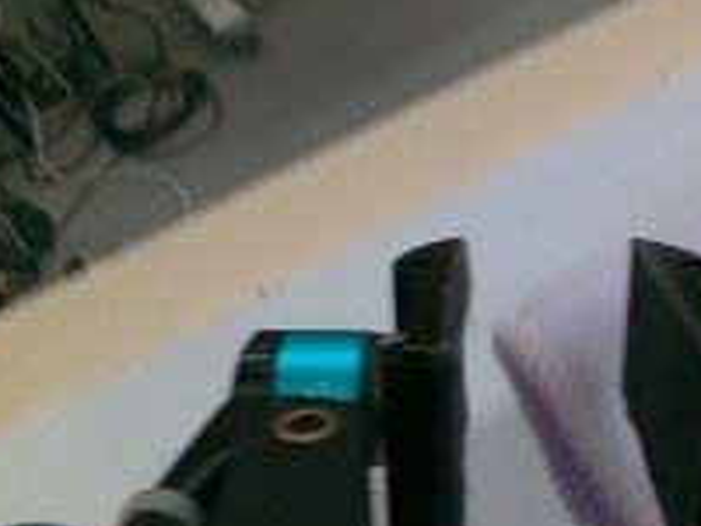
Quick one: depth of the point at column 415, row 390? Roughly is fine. Its depth is about 74 mm.
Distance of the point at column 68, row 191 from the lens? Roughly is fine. 1318 mm or so.
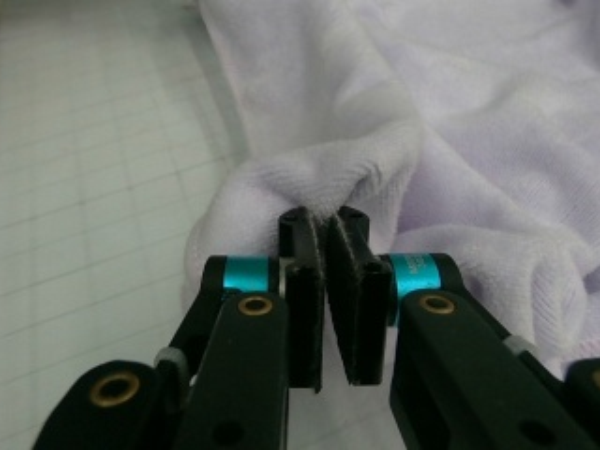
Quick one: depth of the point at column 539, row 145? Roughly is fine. Its depth is about 158 mm.
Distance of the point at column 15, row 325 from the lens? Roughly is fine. 154 mm or so.
